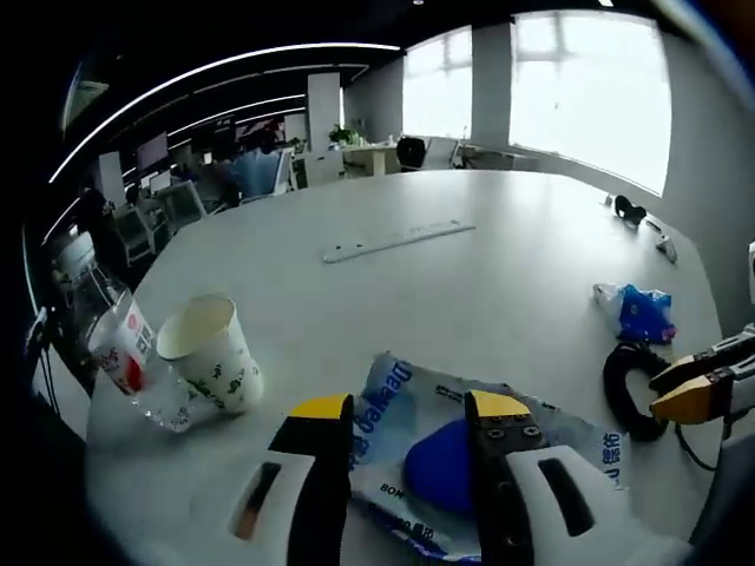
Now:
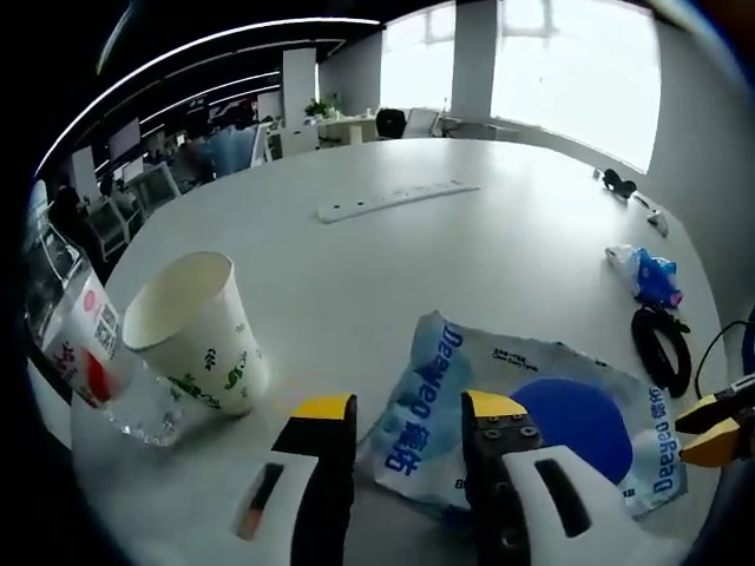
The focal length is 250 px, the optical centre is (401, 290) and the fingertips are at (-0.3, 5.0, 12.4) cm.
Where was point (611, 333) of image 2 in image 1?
[578, 373]
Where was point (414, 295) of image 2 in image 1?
[399, 332]
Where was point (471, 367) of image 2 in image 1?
[415, 398]
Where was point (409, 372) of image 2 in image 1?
[360, 396]
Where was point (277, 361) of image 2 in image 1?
[272, 377]
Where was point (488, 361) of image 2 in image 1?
[431, 395]
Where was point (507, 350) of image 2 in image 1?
[449, 388]
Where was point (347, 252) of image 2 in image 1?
[341, 293]
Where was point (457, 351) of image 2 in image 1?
[404, 385]
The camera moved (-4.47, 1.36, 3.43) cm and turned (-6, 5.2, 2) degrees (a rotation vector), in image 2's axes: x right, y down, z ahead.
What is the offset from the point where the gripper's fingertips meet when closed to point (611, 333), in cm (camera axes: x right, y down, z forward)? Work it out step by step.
Same point in image 1: (578, 373)
Lens distortion: too large to triangulate
Depth ≈ 16.8 cm
Right of the camera ≈ 19.6 cm
Down from the camera ≈ 4.0 cm
Offset = (right, down, depth) - fingertips = (19.6, 4.0, 16.8) - (-0.3, 5.0, 12.4) = (19.9, -1.0, 4.4) cm
Between the fingers? no
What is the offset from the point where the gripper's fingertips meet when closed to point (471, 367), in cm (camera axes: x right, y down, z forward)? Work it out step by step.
Same point in image 1: (415, 398)
Lens distortion: small
Corrected for the turn = (415, 398) rotated by (6, -5.2, -2) degrees = (395, 368)
Shift in x = 395 - 471 = -76 px
Pixels from centre = 395 - 401 = -6 px
Depth = (focal length * move right - pixels from centre * move ahead) / shift = (250 * (-4.47) - (-6) * 3.43) / (-76) = (-1117.5 - (-20.58)) / (-76) = -1096.92 / (-76) = 14.4 cm
Right of the camera ≈ 4.3 cm
Down from the camera ≈ 4.8 cm
Offset = (right, down, depth) - fingertips = (4.3, 4.8, 14.4) - (-0.3, 5.0, 12.4) = (4.6, -0.2, 2.0) cm
Between the fingers? no
